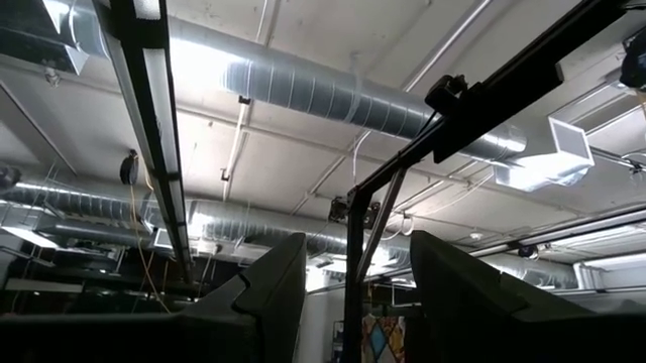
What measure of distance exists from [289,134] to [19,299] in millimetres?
5350

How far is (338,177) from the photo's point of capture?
12.305 feet

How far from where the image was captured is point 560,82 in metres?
0.399

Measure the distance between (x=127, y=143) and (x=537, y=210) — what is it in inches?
184.17

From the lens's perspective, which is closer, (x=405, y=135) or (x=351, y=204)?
(x=351, y=204)

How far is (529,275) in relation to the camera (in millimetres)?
4799

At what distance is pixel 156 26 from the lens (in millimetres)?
1014

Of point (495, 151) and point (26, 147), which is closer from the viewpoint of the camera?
point (495, 151)

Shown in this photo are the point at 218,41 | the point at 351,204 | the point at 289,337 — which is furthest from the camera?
the point at 218,41

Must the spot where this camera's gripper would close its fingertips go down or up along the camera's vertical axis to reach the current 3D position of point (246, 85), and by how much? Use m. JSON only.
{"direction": "up", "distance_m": 0.556}

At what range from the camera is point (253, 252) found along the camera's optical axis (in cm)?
539.0

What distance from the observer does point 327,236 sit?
490.2cm

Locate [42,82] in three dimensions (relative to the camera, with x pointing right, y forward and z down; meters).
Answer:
(-2.323, 2.659, -0.843)

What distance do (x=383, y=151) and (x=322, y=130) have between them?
0.644 m

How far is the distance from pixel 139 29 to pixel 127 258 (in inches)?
226.73

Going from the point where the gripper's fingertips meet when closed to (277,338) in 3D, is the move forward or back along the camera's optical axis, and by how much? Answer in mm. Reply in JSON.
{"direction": "back", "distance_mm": 39}

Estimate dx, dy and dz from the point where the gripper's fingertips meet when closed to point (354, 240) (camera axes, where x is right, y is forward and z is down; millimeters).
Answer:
(63, 711, 121)

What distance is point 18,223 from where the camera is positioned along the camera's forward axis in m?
4.458

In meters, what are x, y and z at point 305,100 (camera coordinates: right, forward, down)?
(-0.115, 1.855, -0.479)

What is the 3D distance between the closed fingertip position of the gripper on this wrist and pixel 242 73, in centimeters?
176.7

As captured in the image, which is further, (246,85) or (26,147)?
(26,147)

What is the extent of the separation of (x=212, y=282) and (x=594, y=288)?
592.8 cm

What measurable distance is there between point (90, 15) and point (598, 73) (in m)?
2.801

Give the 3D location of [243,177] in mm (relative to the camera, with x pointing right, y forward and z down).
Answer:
(-989, 3954, -82)

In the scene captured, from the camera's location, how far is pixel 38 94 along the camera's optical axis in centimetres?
281.6

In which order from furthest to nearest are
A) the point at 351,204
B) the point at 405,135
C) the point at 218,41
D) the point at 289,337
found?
1. the point at 405,135
2. the point at 218,41
3. the point at 351,204
4. the point at 289,337

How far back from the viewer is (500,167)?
232.4cm
